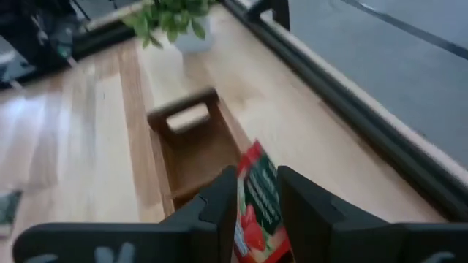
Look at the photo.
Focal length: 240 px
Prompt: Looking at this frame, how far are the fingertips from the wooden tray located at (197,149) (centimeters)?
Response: Approximately 15.6 cm.

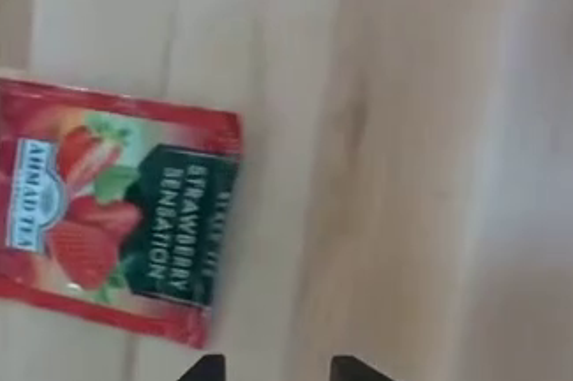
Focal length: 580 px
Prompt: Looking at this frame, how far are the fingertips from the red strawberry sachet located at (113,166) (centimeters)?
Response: Approximately 8.4 cm.

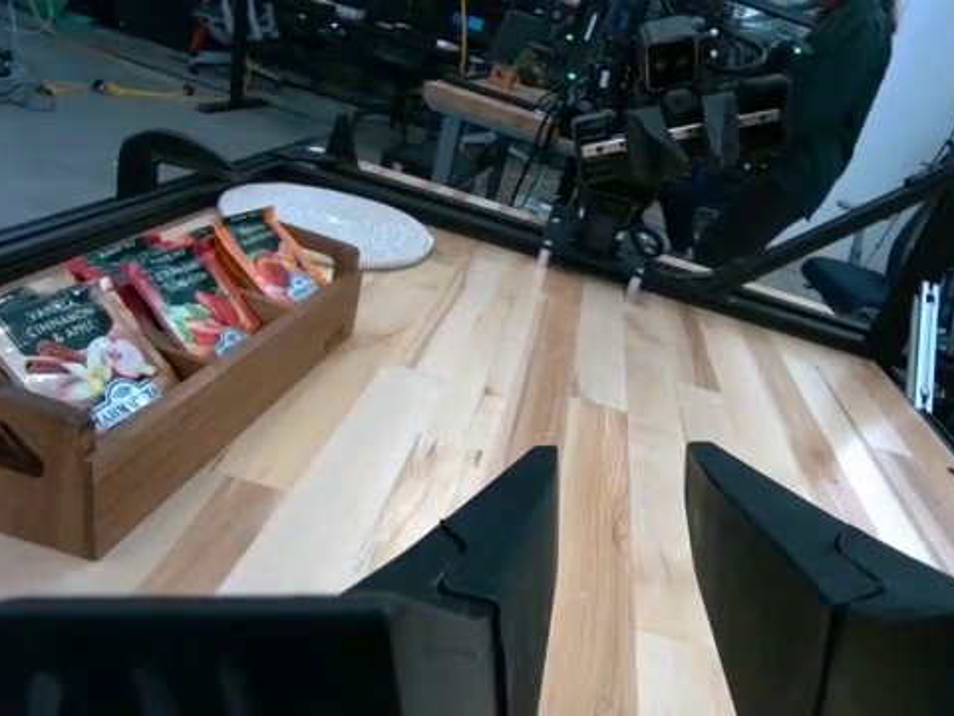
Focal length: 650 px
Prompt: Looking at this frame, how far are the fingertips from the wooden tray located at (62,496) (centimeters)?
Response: Approximately 23.6 cm.

